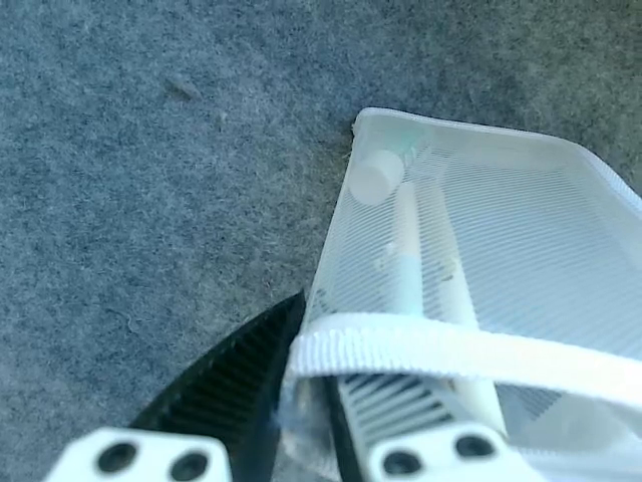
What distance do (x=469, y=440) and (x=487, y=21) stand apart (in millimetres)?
282

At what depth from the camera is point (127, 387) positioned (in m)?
0.263

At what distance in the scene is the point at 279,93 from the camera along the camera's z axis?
0.268m

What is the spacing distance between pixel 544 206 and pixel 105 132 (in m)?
0.264

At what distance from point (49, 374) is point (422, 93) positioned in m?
0.274

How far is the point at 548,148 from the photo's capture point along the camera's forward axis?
0.973 feet

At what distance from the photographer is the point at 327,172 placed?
0.902 ft

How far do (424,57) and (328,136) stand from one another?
78 mm

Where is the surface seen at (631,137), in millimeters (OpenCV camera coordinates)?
(210, -68, 304)

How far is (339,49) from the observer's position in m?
0.272

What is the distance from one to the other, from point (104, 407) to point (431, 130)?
0.837 ft

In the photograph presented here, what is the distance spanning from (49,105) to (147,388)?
168 mm

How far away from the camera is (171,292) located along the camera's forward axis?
26.4 centimetres

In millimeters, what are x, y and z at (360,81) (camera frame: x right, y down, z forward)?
(26, -95, 275)

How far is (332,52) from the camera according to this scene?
10.70 inches

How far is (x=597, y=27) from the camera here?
297mm

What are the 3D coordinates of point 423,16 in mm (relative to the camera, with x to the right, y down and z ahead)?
(65, -136, 279)

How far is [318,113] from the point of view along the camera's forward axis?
27.2 cm
